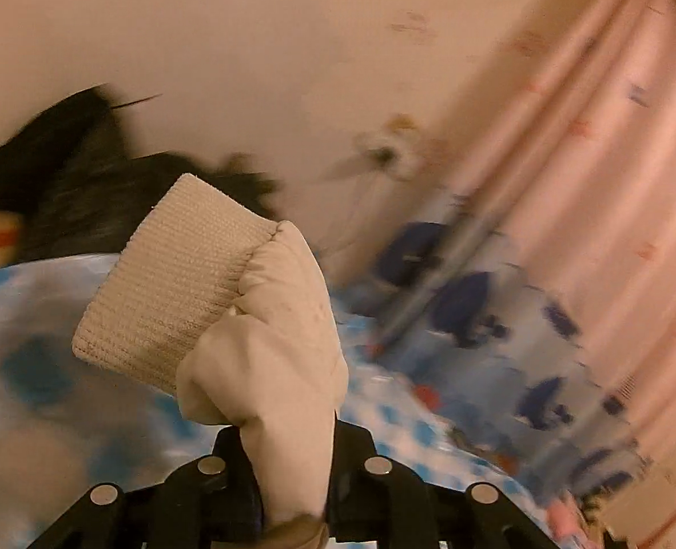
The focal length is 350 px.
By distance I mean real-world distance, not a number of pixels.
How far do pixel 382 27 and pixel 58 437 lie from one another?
3.441 ft

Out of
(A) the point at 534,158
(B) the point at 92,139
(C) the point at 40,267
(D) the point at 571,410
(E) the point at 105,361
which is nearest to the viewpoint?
(E) the point at 105,361

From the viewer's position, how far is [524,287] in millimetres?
835

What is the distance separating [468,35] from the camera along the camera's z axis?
78.2cm

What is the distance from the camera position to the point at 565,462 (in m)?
0.91

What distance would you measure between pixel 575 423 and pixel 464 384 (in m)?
0.48

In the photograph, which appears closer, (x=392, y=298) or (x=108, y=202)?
(x=108, y=202)

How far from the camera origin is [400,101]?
85.5cm

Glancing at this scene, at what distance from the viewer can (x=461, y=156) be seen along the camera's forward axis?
832 millimetres

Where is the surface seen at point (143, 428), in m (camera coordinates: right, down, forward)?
(-0.168, 0.134, 0.252)

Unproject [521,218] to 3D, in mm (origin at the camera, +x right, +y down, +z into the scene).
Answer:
(459, -145, 786)

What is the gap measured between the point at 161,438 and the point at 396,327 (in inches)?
26.40

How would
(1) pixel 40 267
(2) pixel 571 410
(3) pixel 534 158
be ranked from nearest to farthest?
1. (1) pixel 40 267
2. (3) pixel 534 158
3. (2) pixel 571 410

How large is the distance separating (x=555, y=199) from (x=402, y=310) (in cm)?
50.4

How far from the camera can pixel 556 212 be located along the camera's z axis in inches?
30.73

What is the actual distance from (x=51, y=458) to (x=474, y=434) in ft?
3.55

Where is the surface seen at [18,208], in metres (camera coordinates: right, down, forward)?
(-0.331, -0.082, 0.253)

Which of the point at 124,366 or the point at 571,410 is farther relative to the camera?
the point at 571,410

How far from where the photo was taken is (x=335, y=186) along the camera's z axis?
0.93 m

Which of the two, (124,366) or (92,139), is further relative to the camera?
(92,139)

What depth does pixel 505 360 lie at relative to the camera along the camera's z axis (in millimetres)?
889

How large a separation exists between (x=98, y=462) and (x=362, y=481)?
0.798 feet

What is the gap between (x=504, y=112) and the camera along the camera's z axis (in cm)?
74.0
